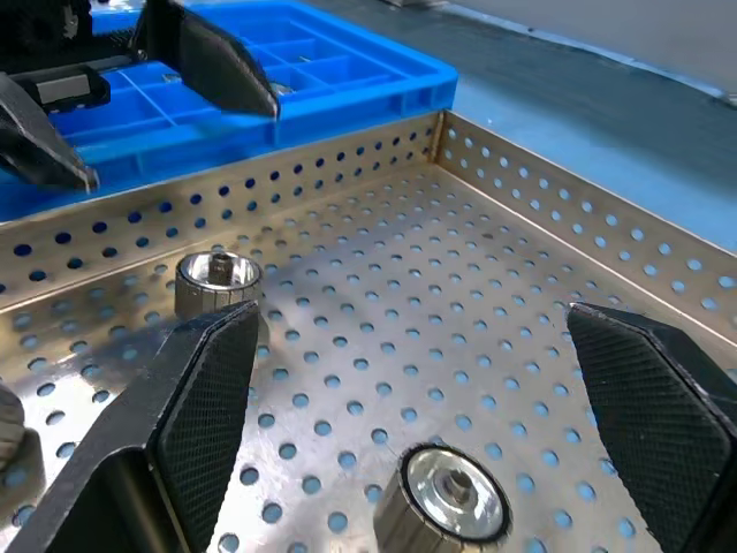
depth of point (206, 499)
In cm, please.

6.9 centimeters.

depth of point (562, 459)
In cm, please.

16.6 centimeters.

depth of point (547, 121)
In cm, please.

39.4 centimeters.

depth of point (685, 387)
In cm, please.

6.5 centimeters.

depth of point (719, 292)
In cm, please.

21.4 centimeters.

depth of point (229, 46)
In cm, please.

16.6 centimeters.

